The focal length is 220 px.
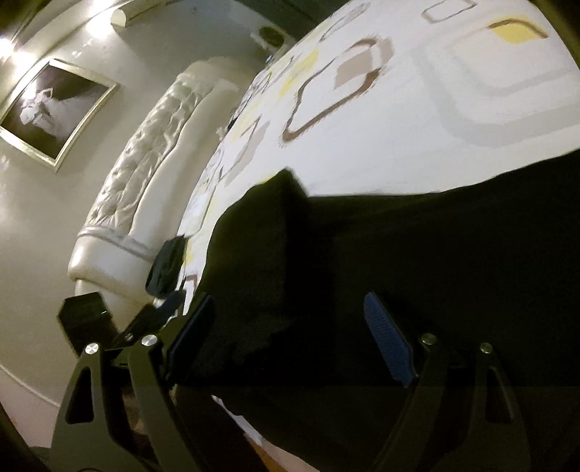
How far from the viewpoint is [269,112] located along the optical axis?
25.05 inches

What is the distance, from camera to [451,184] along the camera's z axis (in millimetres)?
125

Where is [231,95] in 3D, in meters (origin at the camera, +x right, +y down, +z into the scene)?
(-0.417, -0.970, 1.316)

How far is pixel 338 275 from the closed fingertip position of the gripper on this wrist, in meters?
0.047

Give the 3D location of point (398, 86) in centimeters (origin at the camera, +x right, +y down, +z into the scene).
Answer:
(13.1, -18.0, 20.6)

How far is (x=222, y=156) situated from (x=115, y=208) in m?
0.657

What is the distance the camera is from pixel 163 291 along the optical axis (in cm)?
69.9

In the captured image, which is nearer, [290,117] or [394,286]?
[394,286]

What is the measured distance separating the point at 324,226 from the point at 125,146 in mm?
1637

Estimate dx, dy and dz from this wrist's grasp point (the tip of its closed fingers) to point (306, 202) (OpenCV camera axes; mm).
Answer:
(15, -68, 95)

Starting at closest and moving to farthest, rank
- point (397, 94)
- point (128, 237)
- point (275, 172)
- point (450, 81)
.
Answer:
point (450, 81), point (397, 94), point (275, 172), point (128, 237)

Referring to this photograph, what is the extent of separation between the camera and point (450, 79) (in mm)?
144

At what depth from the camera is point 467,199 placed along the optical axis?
0.106 meters

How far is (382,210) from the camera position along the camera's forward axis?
0.159 metres

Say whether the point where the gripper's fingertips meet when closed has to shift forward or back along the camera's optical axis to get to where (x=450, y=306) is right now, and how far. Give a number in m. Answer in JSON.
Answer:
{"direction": "back", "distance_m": 0.035}

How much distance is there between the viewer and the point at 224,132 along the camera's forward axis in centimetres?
116.0

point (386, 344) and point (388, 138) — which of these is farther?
point (388, 138)

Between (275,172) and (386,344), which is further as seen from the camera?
(275,172)

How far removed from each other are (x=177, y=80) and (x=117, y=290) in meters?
1.490

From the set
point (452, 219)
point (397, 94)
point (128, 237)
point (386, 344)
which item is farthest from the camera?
point (128, 237)

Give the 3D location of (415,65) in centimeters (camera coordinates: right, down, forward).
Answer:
(15.9, -21.5, 19.1)

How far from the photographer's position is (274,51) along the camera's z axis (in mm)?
1869

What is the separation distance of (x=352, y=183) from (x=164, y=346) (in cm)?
20.2

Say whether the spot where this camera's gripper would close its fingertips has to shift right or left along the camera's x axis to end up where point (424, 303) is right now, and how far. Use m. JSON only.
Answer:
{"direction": "right", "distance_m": 0.075}

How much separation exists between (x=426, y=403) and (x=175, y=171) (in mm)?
1293

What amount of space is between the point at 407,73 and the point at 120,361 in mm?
357

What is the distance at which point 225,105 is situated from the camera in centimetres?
127.8
